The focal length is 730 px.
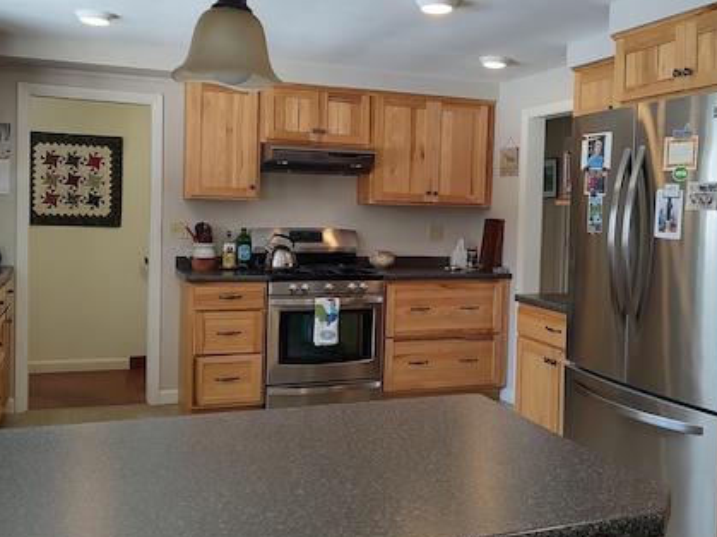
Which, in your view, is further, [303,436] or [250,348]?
[250,348]

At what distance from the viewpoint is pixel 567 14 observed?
316 cm

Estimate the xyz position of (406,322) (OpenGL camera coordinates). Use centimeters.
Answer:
(31, -34, -462)

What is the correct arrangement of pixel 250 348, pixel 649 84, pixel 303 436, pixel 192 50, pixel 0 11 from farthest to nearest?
pixel 250 348 > pixel 0 11 > pixel 649 84 > pixel 192 50 > pixel 303 436

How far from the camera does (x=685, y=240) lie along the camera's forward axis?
2.32 meters

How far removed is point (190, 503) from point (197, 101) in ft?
12.3

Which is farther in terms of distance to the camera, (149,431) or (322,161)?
(322,161)

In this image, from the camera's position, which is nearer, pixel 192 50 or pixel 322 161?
pixel 192 50

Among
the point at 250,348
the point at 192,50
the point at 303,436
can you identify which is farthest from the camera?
the point at 250,348

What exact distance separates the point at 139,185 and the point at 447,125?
243 cm

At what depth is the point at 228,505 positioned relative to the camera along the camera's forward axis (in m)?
1.02

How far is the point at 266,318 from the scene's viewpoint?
433 centimetres

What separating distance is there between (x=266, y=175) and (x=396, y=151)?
879 mm

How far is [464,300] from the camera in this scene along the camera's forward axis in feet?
15.6

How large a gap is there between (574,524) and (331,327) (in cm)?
347

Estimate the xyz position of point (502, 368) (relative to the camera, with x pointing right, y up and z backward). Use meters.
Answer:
(0.97, -0.67, -4.88)

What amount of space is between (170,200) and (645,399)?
10.4 ft

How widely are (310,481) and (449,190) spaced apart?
13.1ft

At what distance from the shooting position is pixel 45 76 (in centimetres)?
437

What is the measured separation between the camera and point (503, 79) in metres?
4.86

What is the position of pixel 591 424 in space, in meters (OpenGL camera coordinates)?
(0.92, -0.61, -2.83)

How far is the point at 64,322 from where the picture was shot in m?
5.65

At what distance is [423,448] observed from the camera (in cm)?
125
